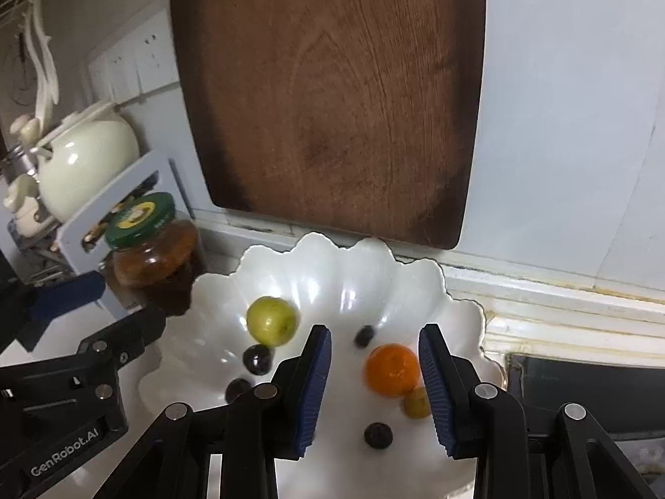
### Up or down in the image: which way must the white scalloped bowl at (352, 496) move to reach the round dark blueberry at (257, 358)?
up

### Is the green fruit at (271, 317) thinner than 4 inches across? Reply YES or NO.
YES

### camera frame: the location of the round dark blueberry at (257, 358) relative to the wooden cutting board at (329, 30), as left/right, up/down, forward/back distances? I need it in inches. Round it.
left by 3 inches; down by 9 inches; forward by 3 inches

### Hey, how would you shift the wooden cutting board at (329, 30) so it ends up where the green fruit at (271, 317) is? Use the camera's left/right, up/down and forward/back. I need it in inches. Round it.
left by 2 inches; down by 8 inches; forward by 4 inches

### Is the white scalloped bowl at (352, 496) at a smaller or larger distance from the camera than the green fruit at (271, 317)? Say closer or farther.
closer

